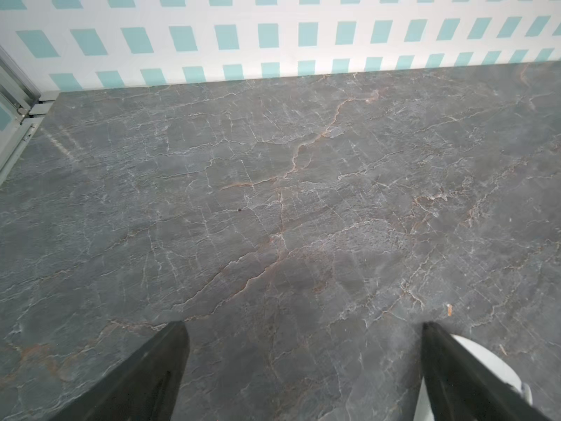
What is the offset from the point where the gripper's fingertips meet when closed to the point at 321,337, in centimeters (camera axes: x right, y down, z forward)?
(2.3, 3.8, 7.6)

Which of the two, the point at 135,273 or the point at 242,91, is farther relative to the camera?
the point at 242,91

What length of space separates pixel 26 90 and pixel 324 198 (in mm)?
444

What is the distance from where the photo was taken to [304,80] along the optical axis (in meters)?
0.349

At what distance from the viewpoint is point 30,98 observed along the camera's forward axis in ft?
1.187

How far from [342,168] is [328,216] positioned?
62 millimetres

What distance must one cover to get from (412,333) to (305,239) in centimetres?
10.5

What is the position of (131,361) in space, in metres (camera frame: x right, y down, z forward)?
(-0.044, 0.043, 0.077)

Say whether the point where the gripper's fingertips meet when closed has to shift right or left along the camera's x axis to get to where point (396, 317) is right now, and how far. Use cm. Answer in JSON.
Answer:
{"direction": "right", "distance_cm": 8.1}

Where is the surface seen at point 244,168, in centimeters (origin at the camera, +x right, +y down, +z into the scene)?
(-3.8, -4.3, 26.0)

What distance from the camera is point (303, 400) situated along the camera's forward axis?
15.3 cm

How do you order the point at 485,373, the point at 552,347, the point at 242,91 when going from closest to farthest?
the point at 485,373
the point at 552,347
the point at 242,91

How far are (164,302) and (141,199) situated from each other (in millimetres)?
102

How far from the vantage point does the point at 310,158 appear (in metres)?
0.264

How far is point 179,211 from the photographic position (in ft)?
0.764

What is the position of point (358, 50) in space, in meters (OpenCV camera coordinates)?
(0.130, -0.249, 0.373)

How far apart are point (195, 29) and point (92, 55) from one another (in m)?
0.147

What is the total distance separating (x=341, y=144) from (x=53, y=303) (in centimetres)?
29.1

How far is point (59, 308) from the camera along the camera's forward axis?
19.2 cm

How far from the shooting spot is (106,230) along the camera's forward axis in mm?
226

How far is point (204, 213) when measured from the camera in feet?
0.758

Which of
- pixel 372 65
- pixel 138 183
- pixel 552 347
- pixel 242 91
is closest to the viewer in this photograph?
pixel 552 347

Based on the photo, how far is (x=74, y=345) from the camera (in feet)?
0.585

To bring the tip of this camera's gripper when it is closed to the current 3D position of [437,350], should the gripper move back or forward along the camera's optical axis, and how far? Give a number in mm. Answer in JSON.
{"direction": "back", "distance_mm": 17}

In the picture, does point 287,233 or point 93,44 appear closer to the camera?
point 287,233

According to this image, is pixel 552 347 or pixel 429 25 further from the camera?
pixel 429 25

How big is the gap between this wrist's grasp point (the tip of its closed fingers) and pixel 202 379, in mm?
105
